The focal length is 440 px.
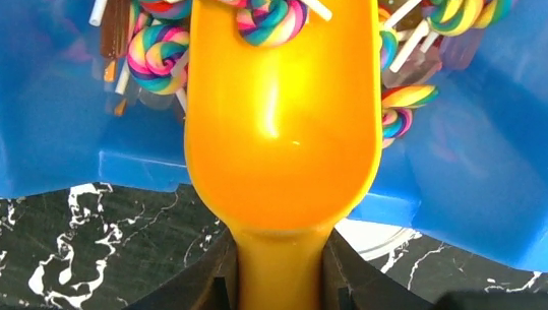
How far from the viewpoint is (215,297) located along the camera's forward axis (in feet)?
0.29

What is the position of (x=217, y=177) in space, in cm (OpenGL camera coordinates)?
(-1.7, -0.7, -13.1)

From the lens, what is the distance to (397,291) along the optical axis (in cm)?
8.5

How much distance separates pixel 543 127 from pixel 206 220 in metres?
0.18

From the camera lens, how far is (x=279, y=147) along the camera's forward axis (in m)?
0.15

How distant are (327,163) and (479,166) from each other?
4.9 cm

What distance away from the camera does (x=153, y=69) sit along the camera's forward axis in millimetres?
147

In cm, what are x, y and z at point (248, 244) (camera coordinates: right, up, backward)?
(-0.7, -2.4, -11.7)

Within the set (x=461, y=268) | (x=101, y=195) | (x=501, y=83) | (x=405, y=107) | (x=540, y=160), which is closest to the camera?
(x=540, y=160)

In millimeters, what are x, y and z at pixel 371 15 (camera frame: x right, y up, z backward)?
(30, 43, -137)

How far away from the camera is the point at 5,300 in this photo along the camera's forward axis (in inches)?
11.21

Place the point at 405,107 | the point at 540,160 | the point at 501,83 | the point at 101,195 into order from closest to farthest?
the point at 540,160 < the point at 501,83 < the point at 405,107 < the point at 101,195

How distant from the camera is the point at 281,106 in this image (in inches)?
5.97

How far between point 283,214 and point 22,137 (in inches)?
2.71

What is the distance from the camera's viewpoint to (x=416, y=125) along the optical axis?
18.0 cm

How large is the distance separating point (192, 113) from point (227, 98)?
1.6 centimetres

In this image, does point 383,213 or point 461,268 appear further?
point 461,268

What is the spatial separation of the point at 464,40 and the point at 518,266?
0.08 meters

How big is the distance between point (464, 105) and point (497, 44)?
0.02 meters

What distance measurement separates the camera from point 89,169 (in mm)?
148

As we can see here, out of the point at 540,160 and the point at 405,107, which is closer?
the point at 540,160

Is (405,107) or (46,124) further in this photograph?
(405,107)

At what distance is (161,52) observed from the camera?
14.5cm
